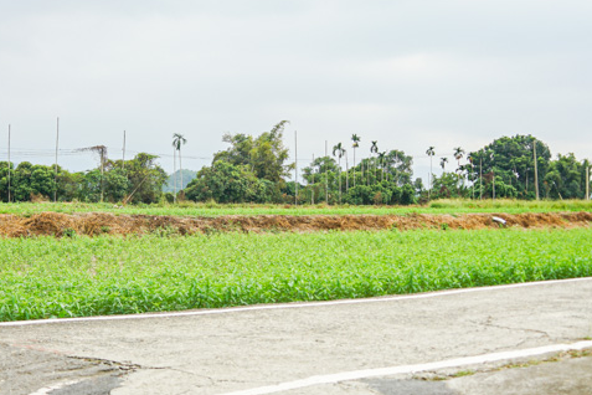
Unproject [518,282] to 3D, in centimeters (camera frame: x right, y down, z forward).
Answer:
(355, 136, 1200)

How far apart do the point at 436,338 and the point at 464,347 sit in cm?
43

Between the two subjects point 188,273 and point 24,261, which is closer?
point 188,273

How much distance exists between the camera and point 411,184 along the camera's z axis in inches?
2524

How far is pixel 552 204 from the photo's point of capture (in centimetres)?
4734

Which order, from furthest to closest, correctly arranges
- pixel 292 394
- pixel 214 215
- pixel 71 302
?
pixel 214 215 > pixel 71 302 > pixel 292 394

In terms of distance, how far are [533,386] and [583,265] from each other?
30.2ft

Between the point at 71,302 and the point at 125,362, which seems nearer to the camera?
the point at 125,362

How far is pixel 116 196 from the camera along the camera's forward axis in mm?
45646

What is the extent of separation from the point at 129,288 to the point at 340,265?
4.50 meters

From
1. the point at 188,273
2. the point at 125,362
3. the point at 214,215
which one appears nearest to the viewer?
the point at 125,362

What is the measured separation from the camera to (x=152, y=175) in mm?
49278

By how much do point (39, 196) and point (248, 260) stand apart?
1225 inches

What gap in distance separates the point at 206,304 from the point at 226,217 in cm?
1867

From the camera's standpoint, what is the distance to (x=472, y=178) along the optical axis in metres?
75.8

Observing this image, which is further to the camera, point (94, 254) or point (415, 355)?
point (94, 254)

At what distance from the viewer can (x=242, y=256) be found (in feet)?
48.6

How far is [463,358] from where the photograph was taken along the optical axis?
6011mm

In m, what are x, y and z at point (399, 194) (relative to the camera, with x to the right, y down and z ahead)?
(8.39, -0.25, 60.86)

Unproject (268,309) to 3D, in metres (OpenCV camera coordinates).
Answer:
(-0.32, 1.30, 8.56)

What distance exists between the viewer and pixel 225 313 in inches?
325

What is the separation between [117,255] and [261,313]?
8.12 metres

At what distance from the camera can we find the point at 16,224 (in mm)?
22488
